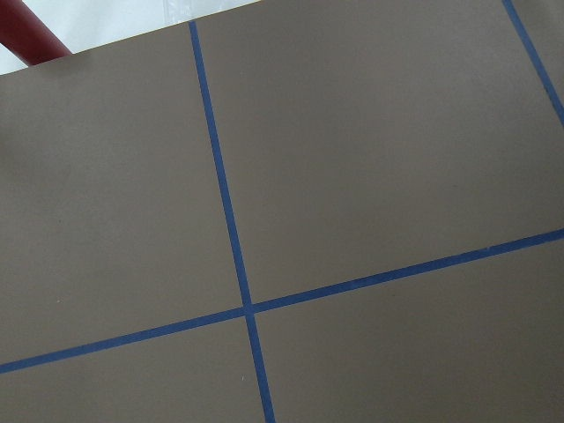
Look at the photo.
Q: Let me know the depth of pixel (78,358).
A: 46.4 cm.
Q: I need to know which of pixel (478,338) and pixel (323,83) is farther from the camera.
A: Pixel (323,83).
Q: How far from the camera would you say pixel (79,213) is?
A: 51.1 cm.
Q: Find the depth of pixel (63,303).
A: 48.3 cm.
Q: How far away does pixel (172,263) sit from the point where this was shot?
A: 48.0 cm.
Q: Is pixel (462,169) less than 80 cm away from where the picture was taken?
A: Yes.
